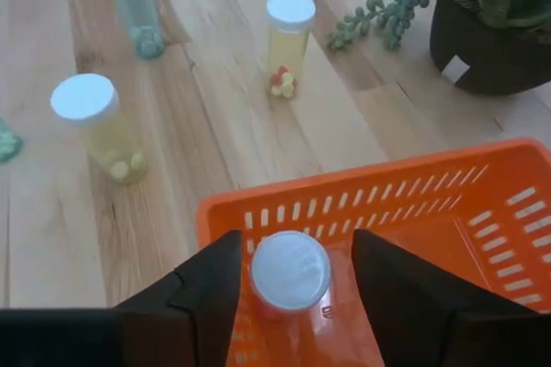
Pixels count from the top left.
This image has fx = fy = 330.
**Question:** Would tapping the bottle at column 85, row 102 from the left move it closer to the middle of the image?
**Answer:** yes

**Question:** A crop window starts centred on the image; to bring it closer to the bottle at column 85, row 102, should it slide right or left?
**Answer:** left

